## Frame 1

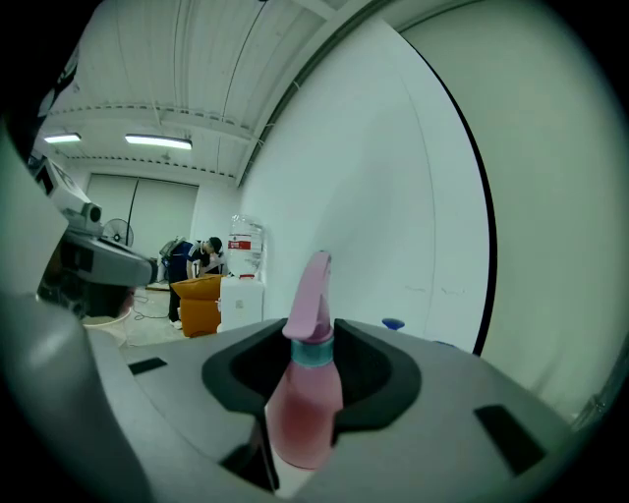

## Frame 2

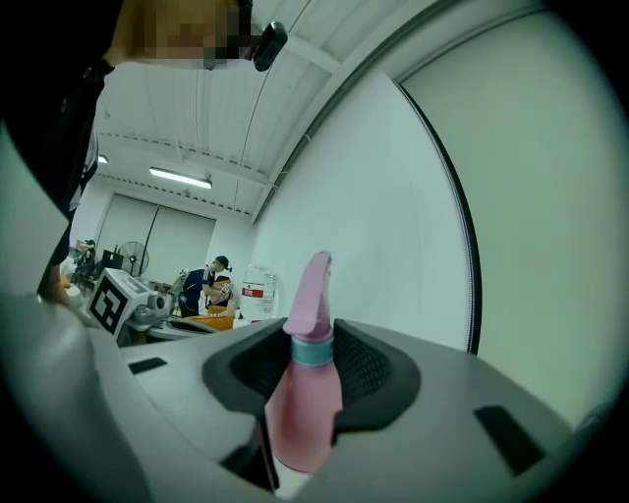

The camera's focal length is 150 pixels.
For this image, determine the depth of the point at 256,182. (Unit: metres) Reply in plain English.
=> The camera is 2.22 m from the point at 256,182.
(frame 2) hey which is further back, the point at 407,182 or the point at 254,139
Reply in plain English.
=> The point at 254,139 is further away.
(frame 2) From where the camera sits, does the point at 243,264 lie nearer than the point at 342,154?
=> no
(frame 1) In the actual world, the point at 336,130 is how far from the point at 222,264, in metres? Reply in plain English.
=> 3.42 m
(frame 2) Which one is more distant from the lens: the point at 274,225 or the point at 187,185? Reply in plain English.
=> Looks like the point at 187,185.
